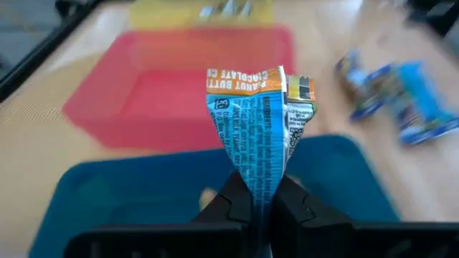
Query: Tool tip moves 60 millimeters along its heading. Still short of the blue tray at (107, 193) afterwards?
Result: yes
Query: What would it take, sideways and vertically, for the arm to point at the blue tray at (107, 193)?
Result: Slide 131 millimeters left and 79 millimeters down.
